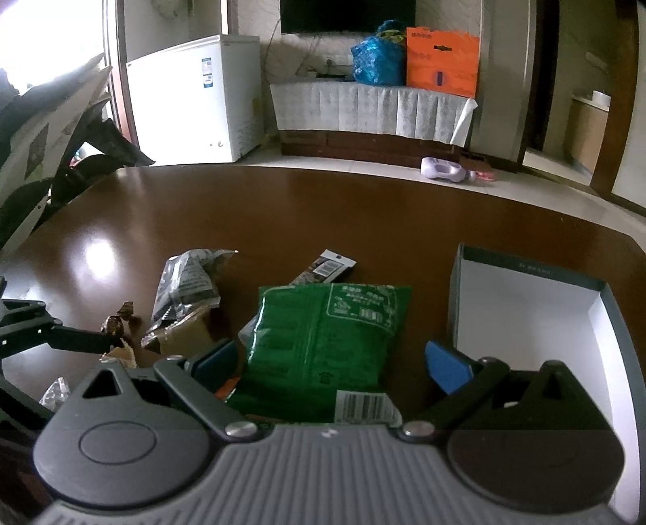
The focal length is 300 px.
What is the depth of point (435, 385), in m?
0.19
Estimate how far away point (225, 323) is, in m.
0.24
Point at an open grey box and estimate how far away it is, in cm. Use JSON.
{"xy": [525, 306], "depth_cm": 22.1}
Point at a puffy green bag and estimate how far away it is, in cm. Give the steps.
Position in the image: (323, 343)
Opposite edges: (253, 328), (385, 367)
Apparent size = √((385 − 253)² + (367 − 328)²) = 138 px
Actual size ≈ 6.7 cm
Distance from the camera = focal length × actual size / apparent size = 300 × 6.7 / 138 = 14.6 cm
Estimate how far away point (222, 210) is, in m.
0.40
